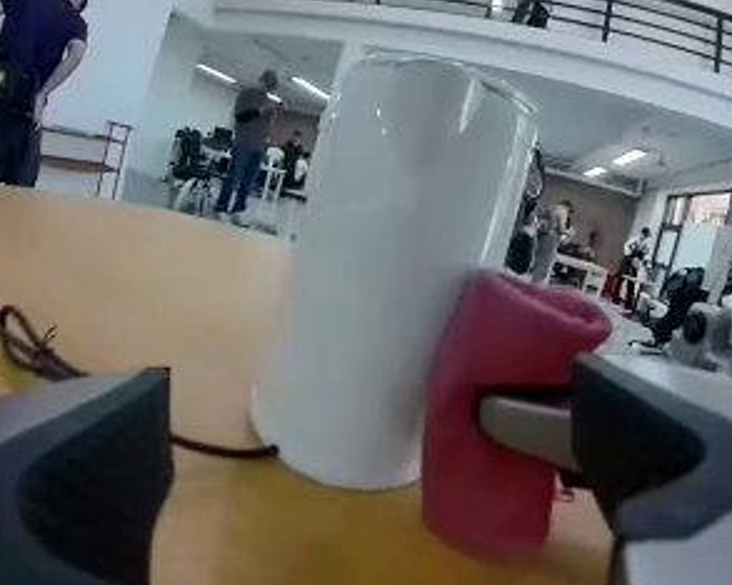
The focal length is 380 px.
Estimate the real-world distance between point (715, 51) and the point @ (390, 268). about 489.0 cm
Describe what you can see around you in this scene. A tall white cylindrical object with a dark cord by its base stands on a light wood-coloured surface, with a soft-looking pinkish-red item in front of it. Your two dark gripper jaws come in from the lower left and lower right. Behind is a bright, open workspace with several people, tables, ceiling lights and a railing on an upper level.
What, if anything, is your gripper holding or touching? Your right jaw appears to be touching a soft-looking pinkish-red item.
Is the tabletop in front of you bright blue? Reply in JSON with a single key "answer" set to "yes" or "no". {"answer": "no"}
